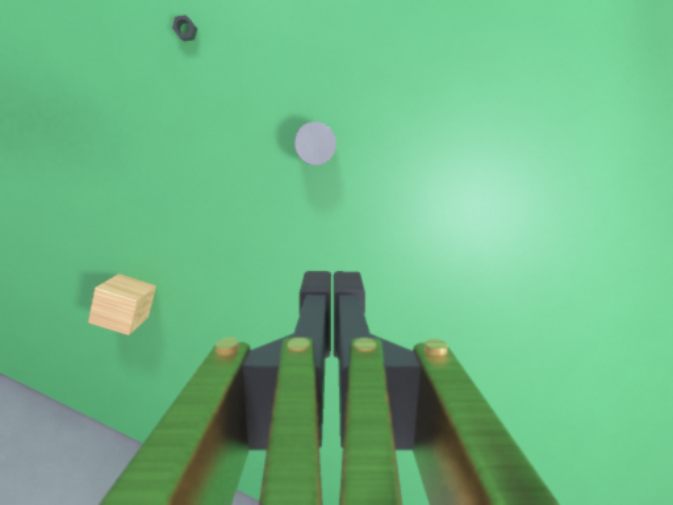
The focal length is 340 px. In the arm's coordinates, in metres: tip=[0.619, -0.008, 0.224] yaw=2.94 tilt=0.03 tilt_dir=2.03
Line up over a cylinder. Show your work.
Cylinder: at (314, 144)
Going straight down, the gripper lands at: (328, 200)
Gap right in the picture ≈ -0.015 m
Gap up in the picture ≈ 0.062 m
Picture right, in the arm's axes = (cos(yaw), sin(yaw)) = (cos(2.94), sin(2.94)) = (-0.980, 0.200)
Picture up, in the arm's axes = (-sin(yaw), cos(yaw)) = (-0.200, -0.980)
Move = gap right × picture right + gap up × picture up = -0.015 × (-0.980, 0.200) + 0.062 × (-0.200, -0.980) = (0.002, -0.064) m
Target = tip + move = (0.619, -0.008) + (0.002, -0.064) = (0.621, -0.072) m
Distance to move = √(0.002² + (-0.064)²) = 0.064 m
Lined up already (within 0.02 m)? 0.064 ≥ 0.02, so no
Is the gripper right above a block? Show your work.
Block: at (121, 304)
Going straight down, the gripper lands at: (328, 200)
Gap right in the picture ≈ -0.232 m
Gap up in the picture ≈ -0.113 m
Picture right, in the arm's axes = (cos(yaw), sin(yaw)) = (cos(2.94), sin(2.94)) = (-0.980, 0.200)
Picture up, in the arm's axes = (-sin(yaw), cos(yaw)) = (-0.200, -0.980)
Move = gap right × picture right + gap up × picture up = -0.232 × (-0.980, 0.200) + (-0.113) × (-0.200, -0.980) = (0.250, 0.064) m
Target = tip + move = (0.619, -0.008) + (0.250, 0.064) = (0.869, 0.056) m
Distance to move = √(0.250² + 0.064²) = 0.258 m
Lined up (within 0.02 m)? 0.258 ≥ 0.02, so no
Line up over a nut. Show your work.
Nut: at (180, 23)
Going straight down, the gripper lands at: (328, 200)
Gap right in the picture ≈ -0.150 m
Gap up in the picture ≈ 0.176 m
Picture right, in the arm's axes = (cos(yaw), sin(yaw)) = (cos(2.94), sin(2.94)) = (-0.980, 0.200)
Picture up, in the arm's axes = (-sin(yaw), cos(yaw)) = (-0.200, -0.980)
Move = gap right × picture right + gap up × picture up = -0.150 × (-0.980, 0.200) + 0.176 × (-0.200, -0.980) = (0.112, -0.202) m
Target = tip + move = (0.619, -0.008) + (0.112, -0.202) = (0.731, -0.210) m
Distance to move = √(0.112² + (-0.202)²) = 0.231 m
Lined up already (within 0.02 m)? 0.231 ≥ 0.02, so no
